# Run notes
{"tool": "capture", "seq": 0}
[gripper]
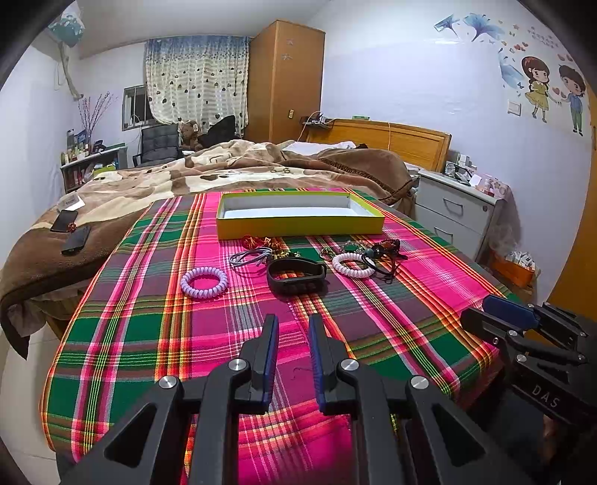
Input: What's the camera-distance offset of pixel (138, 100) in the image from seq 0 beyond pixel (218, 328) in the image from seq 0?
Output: 149.5 cm
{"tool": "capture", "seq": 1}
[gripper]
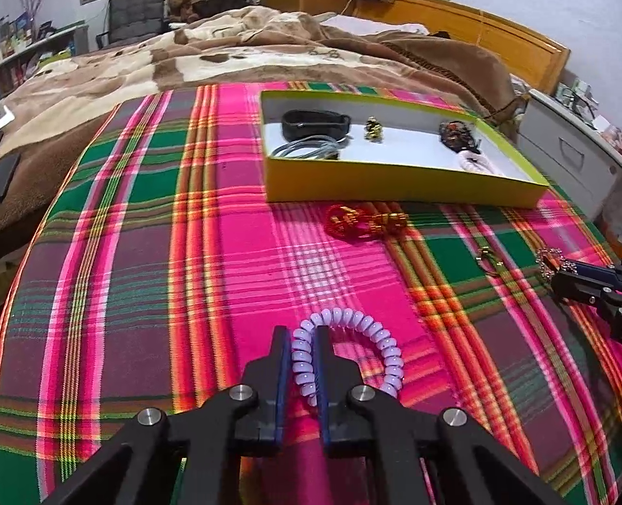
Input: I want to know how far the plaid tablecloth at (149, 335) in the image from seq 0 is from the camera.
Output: 16.8 cm
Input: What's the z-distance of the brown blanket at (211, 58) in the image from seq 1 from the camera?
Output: 64.5 cm
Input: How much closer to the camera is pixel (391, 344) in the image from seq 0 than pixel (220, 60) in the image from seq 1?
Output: 45.6 cm
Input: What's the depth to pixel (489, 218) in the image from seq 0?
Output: 68.5 cm
